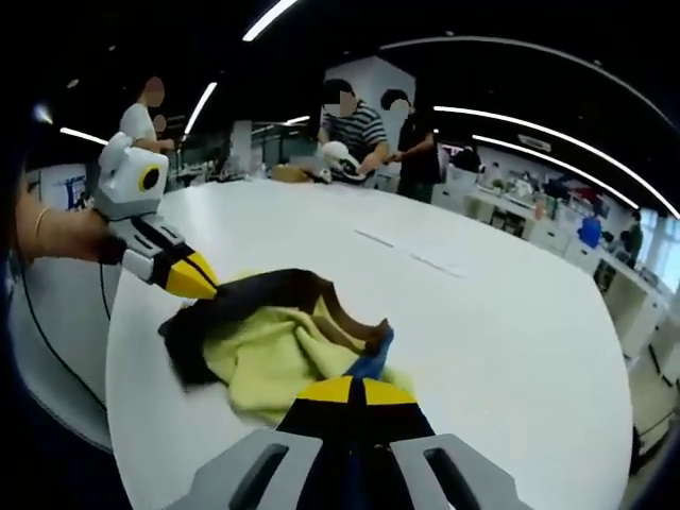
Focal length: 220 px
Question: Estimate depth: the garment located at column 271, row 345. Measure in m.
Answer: approximately 0.203 m

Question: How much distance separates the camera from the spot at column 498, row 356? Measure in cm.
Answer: approximately 22.2 cm

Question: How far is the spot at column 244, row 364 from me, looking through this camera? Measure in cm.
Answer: approximately 17.9 cm

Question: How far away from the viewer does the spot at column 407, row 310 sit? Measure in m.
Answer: approximately 0.292 m

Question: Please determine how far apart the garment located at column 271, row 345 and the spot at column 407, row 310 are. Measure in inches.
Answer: approximately 7.0 in

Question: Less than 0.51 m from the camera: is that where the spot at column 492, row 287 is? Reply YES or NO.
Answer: YES

